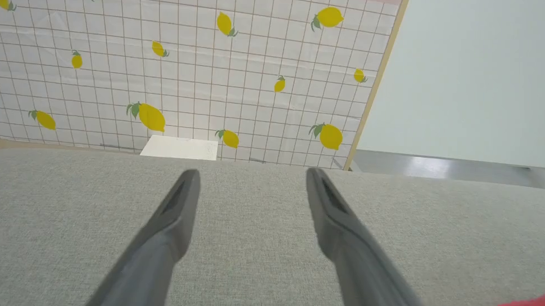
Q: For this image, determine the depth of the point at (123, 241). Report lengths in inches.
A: around 9.0 in
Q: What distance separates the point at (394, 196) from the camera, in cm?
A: around 38.5 cm
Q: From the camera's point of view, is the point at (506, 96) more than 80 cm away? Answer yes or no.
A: yes
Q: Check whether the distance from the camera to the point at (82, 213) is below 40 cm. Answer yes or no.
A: yes
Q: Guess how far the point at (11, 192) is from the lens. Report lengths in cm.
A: around 25.8 cm
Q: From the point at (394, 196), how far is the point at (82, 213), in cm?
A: around 37.9 cm
